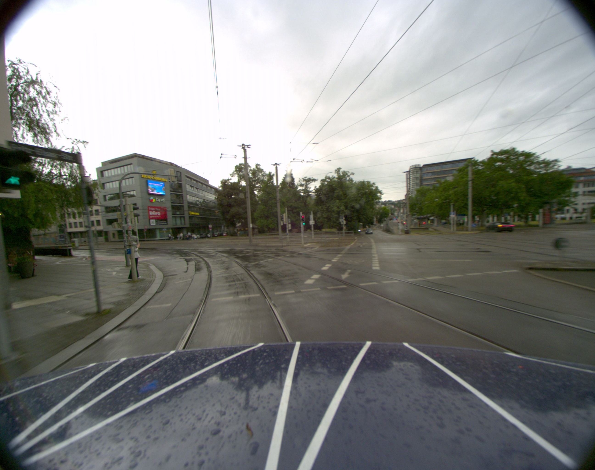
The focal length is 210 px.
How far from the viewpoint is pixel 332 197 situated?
48.0m

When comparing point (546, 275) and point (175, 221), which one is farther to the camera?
point (175, 221)

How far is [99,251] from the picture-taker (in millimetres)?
27151

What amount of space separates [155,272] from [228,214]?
4157cm

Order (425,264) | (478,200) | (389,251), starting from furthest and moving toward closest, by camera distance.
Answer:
(478,200)
(389,251)
(425,264)

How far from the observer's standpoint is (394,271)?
777 cm

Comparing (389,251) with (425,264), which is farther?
(389,251)

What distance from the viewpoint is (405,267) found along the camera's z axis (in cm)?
867

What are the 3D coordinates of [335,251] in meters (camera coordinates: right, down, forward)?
(2.76, 1.07, 15.85)

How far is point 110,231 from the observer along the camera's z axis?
5770 centimetres

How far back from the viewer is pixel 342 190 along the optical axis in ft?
162

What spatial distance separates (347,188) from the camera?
49959mm

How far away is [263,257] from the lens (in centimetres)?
1398

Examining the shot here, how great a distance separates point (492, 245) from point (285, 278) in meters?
16.5

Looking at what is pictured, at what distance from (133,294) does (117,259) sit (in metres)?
15.1

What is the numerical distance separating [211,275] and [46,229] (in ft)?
65.5

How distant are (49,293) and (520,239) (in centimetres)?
3266

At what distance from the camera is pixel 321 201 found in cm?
4926

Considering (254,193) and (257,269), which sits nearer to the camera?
(257,269)

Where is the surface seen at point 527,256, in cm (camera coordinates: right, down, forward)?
(1118, 95, 1023)

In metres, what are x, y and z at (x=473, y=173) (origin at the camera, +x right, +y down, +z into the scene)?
(35.25, -12.82, 42.15)

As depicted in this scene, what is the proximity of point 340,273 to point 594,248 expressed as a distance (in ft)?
53.5

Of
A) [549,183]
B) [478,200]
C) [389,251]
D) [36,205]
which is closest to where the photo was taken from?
[389,251]
